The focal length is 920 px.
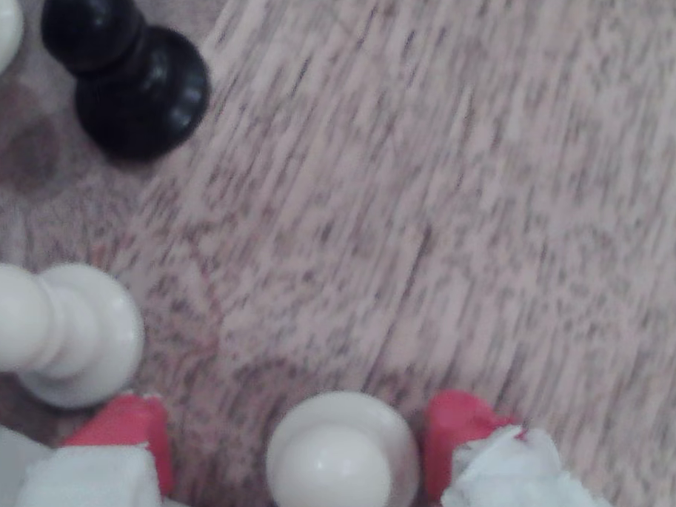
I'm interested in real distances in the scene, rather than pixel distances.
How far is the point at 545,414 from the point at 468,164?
0.112 ft

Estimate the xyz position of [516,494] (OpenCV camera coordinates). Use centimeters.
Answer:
(1.8, 2.4, 8.8)

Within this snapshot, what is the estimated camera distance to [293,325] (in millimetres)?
117

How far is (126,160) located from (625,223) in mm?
68

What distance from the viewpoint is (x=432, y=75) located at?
122 millimetres

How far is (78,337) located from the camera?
0.106 m

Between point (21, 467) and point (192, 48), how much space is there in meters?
0.062

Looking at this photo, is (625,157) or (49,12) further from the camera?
(625,157)

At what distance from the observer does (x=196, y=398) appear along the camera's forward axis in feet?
0.380

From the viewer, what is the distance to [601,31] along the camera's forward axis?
0.397 ft

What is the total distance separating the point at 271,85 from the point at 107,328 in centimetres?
4.0

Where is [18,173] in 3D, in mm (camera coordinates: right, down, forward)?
(-46, -11, 124)

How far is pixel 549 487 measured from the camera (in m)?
0.089

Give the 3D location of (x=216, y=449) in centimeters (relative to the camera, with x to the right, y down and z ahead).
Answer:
(-1.6, 2.5, 11.4)

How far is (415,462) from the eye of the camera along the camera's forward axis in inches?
4.23

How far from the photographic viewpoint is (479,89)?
0.121 metres

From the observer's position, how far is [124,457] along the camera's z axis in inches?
3.69

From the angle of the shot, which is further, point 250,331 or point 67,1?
point 250,331

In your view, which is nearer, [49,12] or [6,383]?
[49,12]
